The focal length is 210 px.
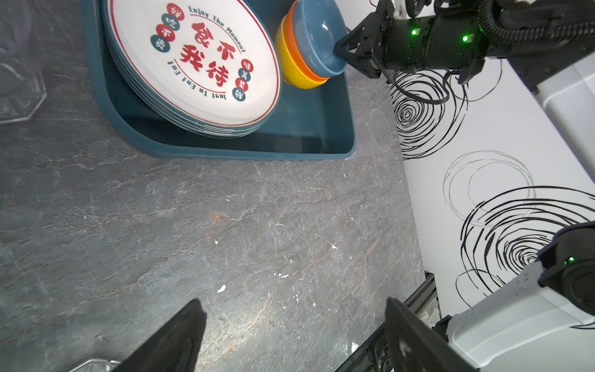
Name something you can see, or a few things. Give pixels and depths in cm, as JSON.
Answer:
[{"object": "yellow bowl", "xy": [290, 77], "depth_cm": 34.2}]

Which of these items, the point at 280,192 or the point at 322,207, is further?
the point at 322,207

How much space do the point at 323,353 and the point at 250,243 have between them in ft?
0.725

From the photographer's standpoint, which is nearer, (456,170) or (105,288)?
(105,288)

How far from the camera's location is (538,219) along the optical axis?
0.520 metres

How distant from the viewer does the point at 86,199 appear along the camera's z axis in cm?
19.4

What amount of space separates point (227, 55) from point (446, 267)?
2.619ft

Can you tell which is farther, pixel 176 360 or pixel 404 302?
pixel 404 302

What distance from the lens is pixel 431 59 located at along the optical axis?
0.863 ft

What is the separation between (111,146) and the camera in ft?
0.695

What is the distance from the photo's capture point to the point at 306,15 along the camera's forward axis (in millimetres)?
322

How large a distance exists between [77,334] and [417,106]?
88.8 centimetres

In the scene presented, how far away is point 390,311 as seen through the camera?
0.291 ft

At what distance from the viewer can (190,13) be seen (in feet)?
0.847

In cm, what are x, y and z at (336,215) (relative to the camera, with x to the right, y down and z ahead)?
(8.4, 5.0, 42.3)

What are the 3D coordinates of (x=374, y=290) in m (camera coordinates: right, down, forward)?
(0.178, 0.213, 0.466)

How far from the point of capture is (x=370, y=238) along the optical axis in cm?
49.1

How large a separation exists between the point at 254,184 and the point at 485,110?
68.4 centimetres
